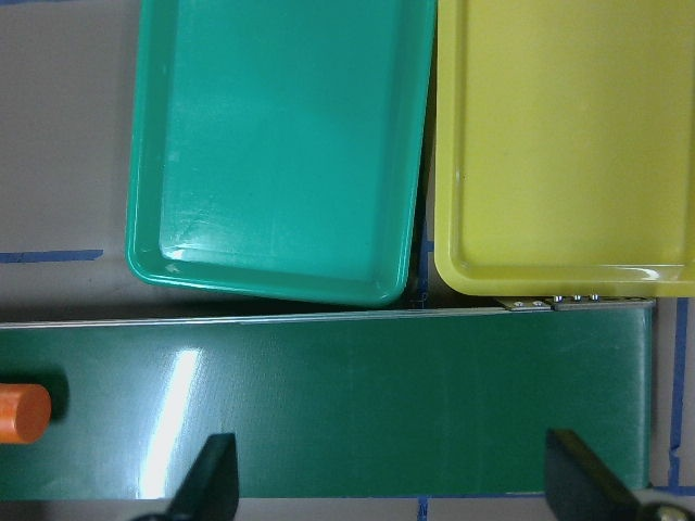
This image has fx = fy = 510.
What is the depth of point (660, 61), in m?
0.439
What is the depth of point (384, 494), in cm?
41.3
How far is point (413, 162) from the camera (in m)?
0.435
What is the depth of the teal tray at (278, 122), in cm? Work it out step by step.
Real size ≈ 25.0 cm
Opposite edges: (133, 133), (419, 154)
Size in the image = √((419 - 133)² + (154 - 133)²) = 287 px
Depth = focal length · real size / size in the image = 510 · 25.0 / 287 = 44.4 cm
